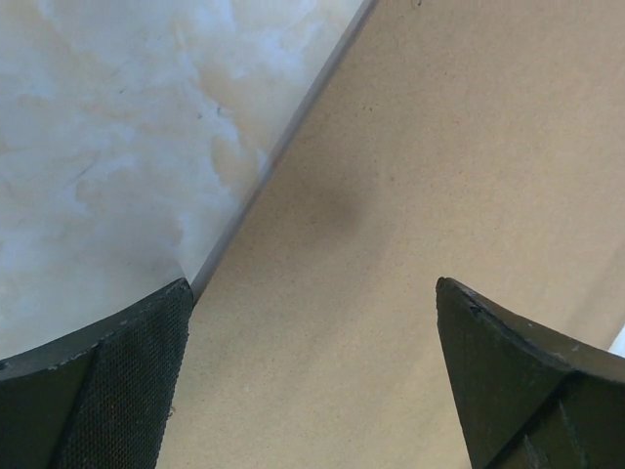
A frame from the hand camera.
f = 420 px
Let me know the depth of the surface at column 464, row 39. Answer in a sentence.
Seen from the camera, the surface at column 464, row 39 lies at a depth of 167 mm.
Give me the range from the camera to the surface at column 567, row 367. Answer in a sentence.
The image puts the surface at column 567, row 367 at a depth of 74 mm.
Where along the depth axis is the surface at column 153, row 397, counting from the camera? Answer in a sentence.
The camera is separated from the surface at column 153, row 397 by 114 mm.
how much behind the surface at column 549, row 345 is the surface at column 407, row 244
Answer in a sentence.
Behind the surface at column 549, row 345, at a greater camera distance, sits the surface at column 407, row 244, by 100 mm.
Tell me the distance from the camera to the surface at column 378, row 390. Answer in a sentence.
In this image, the depth of the surface at column 378, row 390 is roughly 209 mm.
